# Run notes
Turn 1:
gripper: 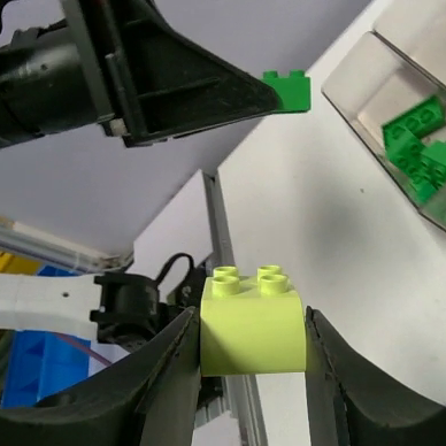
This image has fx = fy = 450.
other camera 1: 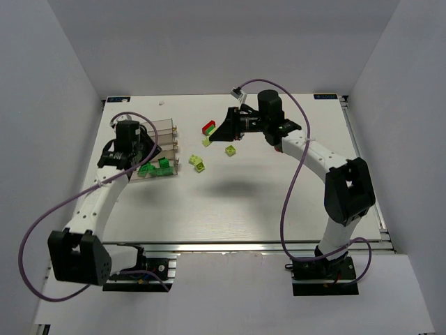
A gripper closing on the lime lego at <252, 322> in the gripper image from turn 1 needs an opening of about 1.2 inches.
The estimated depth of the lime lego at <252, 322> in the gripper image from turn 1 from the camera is 5.3 inches.
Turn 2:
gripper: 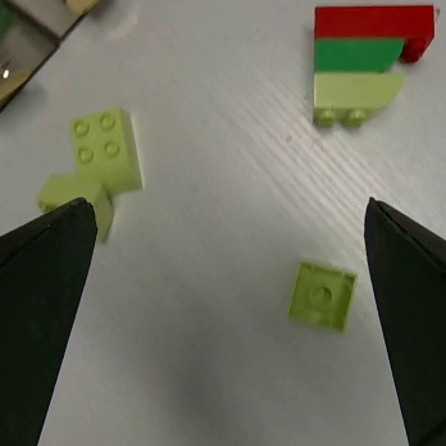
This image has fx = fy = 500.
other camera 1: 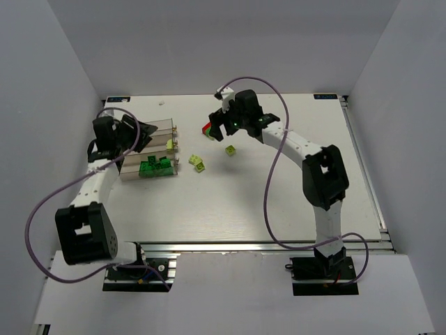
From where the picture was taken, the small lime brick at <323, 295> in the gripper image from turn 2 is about 10.4 inches away.
